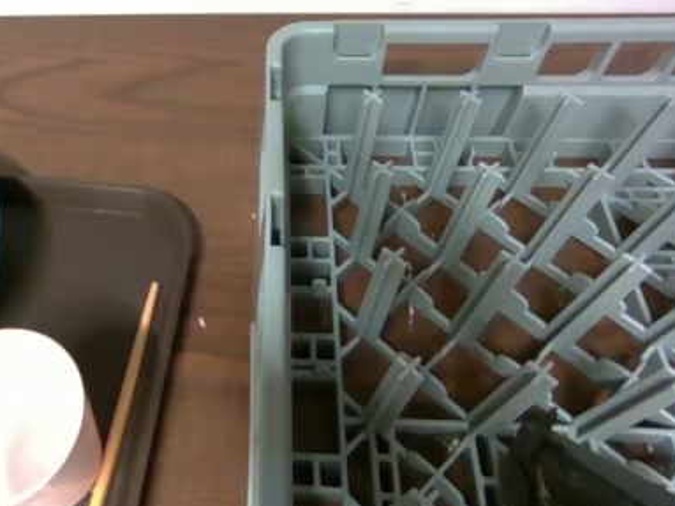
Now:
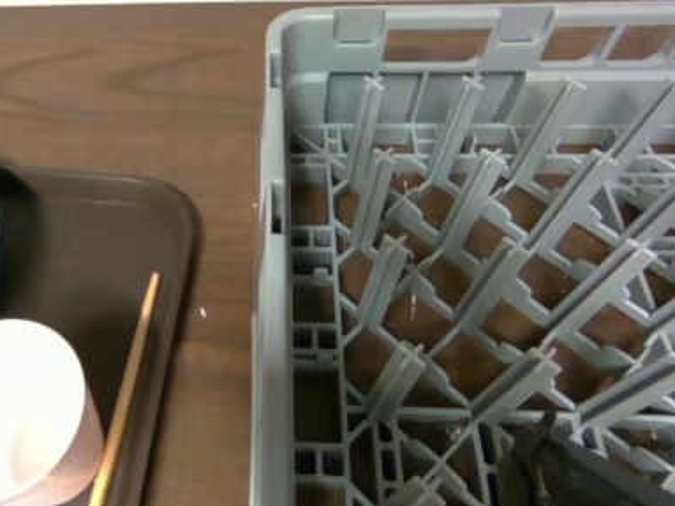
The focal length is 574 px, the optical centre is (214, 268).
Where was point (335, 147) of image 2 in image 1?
[334, 158]
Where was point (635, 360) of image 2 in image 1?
[631, 373]
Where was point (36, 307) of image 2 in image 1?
[35, 315]
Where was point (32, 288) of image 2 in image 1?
[31, 296]
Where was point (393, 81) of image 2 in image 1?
[392, 95]
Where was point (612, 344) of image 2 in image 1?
[609, 357]
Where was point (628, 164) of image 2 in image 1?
[624, 179]
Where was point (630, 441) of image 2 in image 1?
[626, 454]
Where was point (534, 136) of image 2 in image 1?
[532, 150]
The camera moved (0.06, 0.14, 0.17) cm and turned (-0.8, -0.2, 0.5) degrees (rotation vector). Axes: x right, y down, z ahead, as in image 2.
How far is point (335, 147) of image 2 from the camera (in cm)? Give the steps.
Match in image 1: (334, 158)
Lens distortion: small
With the camera's turn undone = (334, 158) rotated by (0.8, 0.2, -0.5) degrees = (335, 149)
Parallax in y = 149 - 147 = 2 px, too small to triangulate
Estimated depth: about 39.0 cm
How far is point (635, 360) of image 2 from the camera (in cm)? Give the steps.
Match in image 1: (631, 373)
Lens distortion: small
With the camera's turn undone = (631, 373) rotated by (0.8, 0.2, -0.5) degrees = (634, 361)
Parallax in x = 634 - 635 = -1 px, too small to triangulate
Estimated depth: about 29.2 cm
